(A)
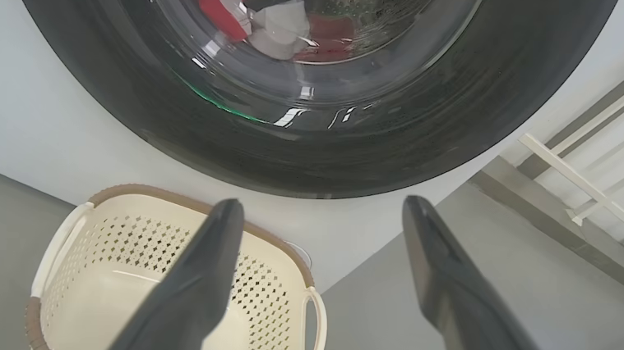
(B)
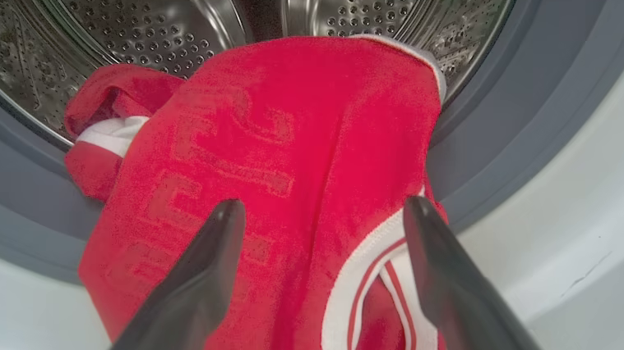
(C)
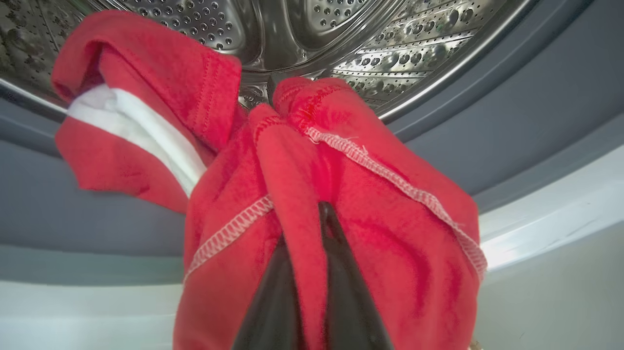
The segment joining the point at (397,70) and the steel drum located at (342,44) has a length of 9.8 cm.
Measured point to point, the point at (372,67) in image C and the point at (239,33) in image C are 19.9 cm apart.
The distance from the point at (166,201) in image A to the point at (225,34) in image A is 20.5 cm.
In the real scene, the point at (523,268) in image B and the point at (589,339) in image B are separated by 8.1 cm, point to point.
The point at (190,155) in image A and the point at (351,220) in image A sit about 21.7 cm from each other.
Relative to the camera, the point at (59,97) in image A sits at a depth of 41.3 cm.
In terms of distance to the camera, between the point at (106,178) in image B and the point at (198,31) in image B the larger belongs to the point at (198,31) in image B.
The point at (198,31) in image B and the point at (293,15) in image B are 11.0 cm apart.
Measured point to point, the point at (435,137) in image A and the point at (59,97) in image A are 38.2 cm apart.
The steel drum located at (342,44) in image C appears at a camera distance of 35.4 cm.
